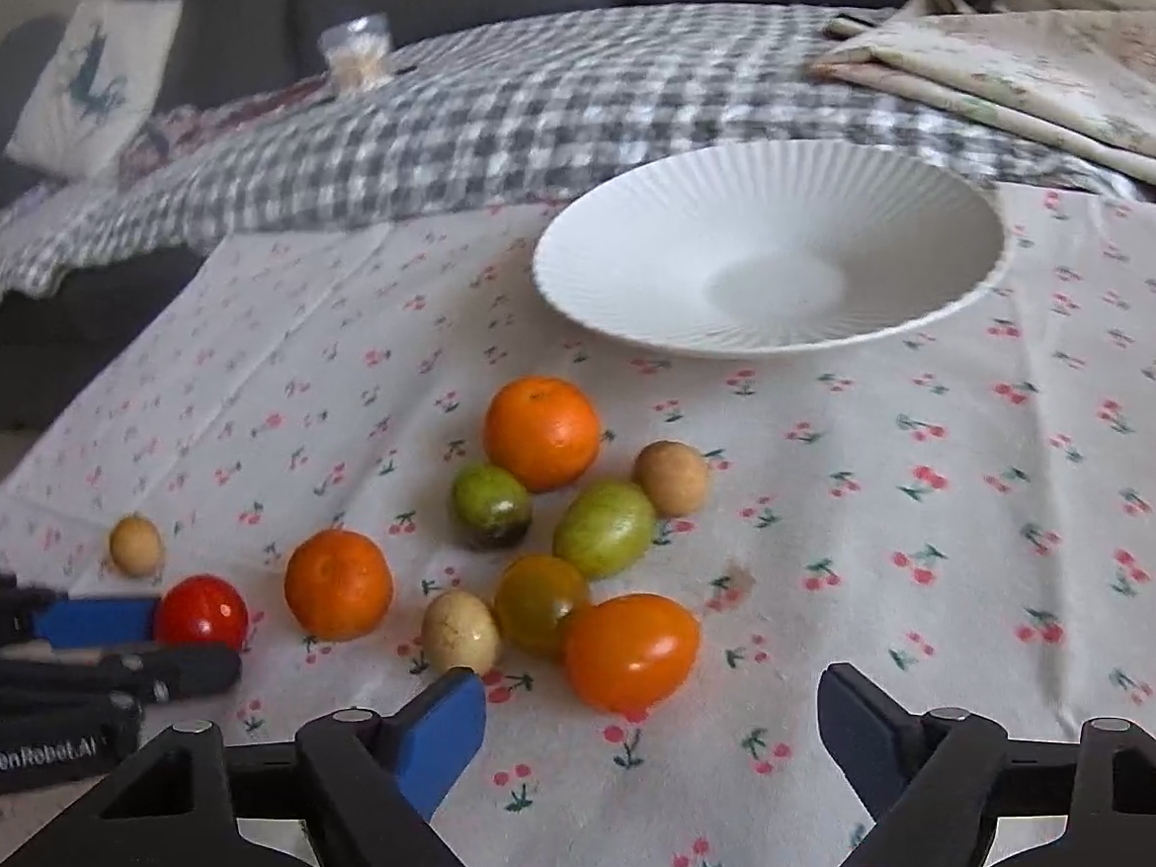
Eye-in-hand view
further back: the floral cloth at (1149, 484) or the grey checked blanket at (551, 106) = The grey checked blanket.
closest between the orange tomato at (633, 646) and the red tomato at (200, 610) = The orange tomato.
the red tomato at (200, 610) / the grey checked blanket at (551, 106) distance = 407 millimeters.
the orange tomato at (633, 646) grip opening = 36 millimeters.
